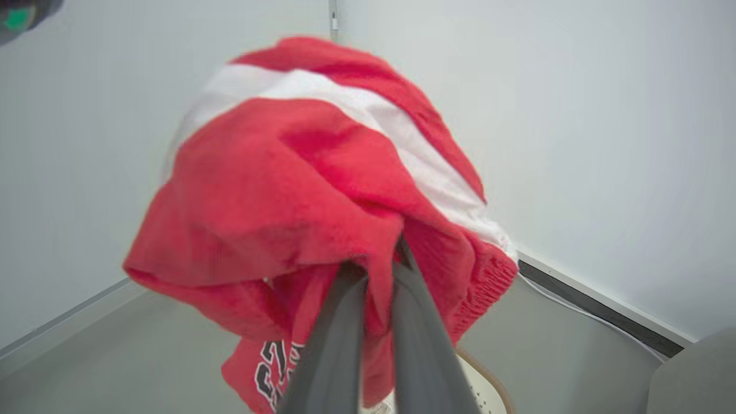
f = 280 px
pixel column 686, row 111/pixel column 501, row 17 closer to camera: pixel column 686, row 111
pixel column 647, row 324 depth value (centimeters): 47.2
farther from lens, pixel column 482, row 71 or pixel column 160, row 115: pixel column 482, row 71
